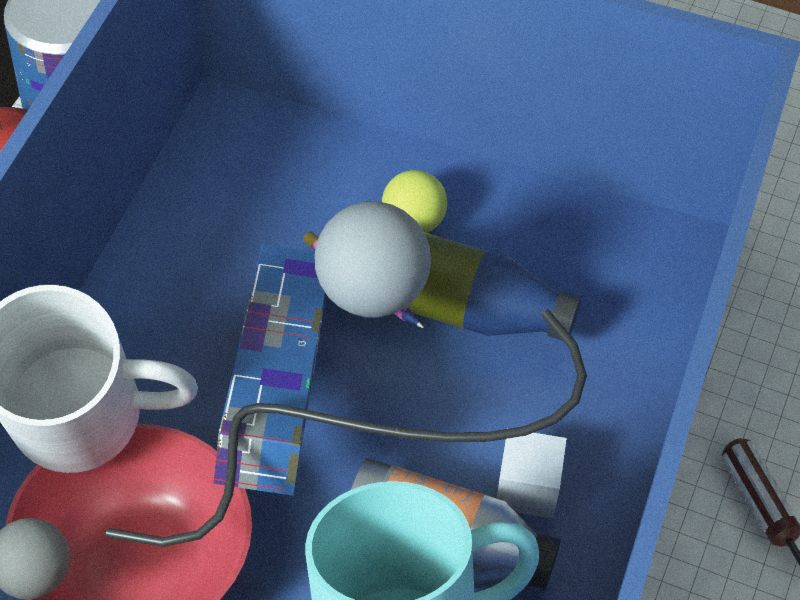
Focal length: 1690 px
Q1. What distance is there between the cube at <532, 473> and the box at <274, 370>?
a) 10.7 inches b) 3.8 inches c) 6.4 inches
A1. c)

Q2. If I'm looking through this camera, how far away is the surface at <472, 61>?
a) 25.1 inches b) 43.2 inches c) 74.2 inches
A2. b)

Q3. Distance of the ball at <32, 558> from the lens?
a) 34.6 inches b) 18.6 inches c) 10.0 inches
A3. a)

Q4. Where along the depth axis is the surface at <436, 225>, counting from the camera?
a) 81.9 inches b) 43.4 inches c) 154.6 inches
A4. b)

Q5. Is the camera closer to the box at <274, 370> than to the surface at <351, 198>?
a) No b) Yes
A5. b)

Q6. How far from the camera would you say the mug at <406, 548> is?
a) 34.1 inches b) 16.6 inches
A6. a)

